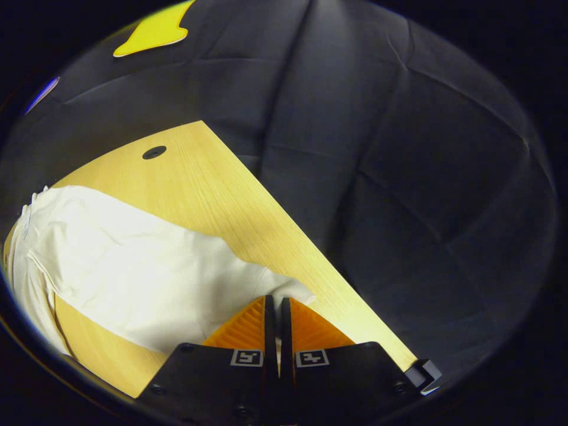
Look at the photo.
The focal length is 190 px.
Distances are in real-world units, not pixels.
Please compute the straight-line distance between the spot at x=325, y=157 and the spot at x=341, y=132.
91 millimeters
Identify the one closer to the camera: the spot at x=325, y=157 or the spot at x=280, y=270.
the spot at x=280, y=270
how far away is the spot at x=187, y=163 from the spot at x=280, y=270
260 millimeters
If you stretched a string from the spot at x=212, y=109 straight to the spot at x=153, y=338, how long would it be?
577 millimeters
Need depth of the spot at x=153, y=338 from the camera.
101 millimeters
Tell me whether the spot at x=212, y=109 is closer to the camera than the spot at x=305, y=80. Write 1 for yes and 0 for no.
0
